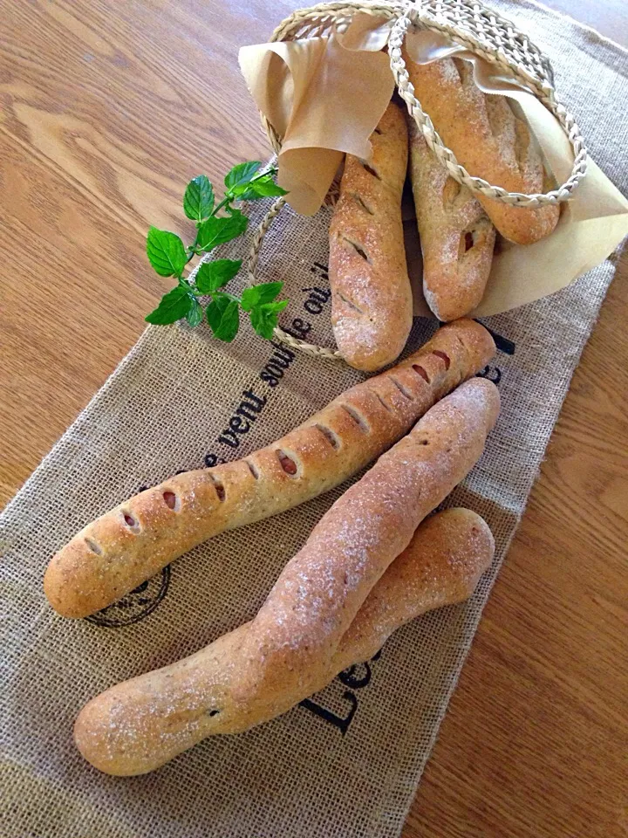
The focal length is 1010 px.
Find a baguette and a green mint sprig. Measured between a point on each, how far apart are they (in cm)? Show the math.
Baguette: at (260, 477), depth ≈ 58.3 cm
Green mint sprig: at (217, 269), depth ≈ 60.8 cm
Gap in the image plane ≈ 12.7 cm
Depth gap = 60.8 - 58.3 = 2.5 cm
Straight-line distance = sqrt(gap in the image plane^2 + depth gap^2) = sqrt(12.7^2 + 2.5^2) = 12.9 cm
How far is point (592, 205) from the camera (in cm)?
59.3
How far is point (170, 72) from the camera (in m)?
0.717
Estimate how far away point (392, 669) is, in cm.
59.5
